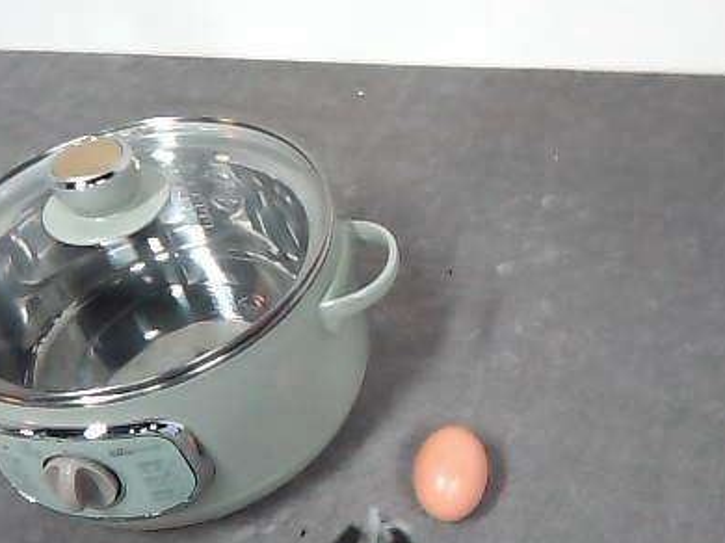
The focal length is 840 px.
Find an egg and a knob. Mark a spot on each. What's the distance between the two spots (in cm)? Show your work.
Egg: at (450, 473), depth ≈ 46.7 cm
Knob: at (82, 482), depth ≈ 42.7 cm
Gap across the image ≈ 19.0 cm
Depth gap = 46.7 - 42.7 = 4.0 cm
Straight-line distance = √(gap across the image² + depth gap²) = √(19.0² + 4.0²) = 19.4 cm
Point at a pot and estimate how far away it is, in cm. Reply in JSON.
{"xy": [140, 309], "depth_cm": 56.7}
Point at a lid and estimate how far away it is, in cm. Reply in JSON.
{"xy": [136, 253], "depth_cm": 54.9}
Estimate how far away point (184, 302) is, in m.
0.572
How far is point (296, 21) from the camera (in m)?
0.826
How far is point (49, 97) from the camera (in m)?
0.865
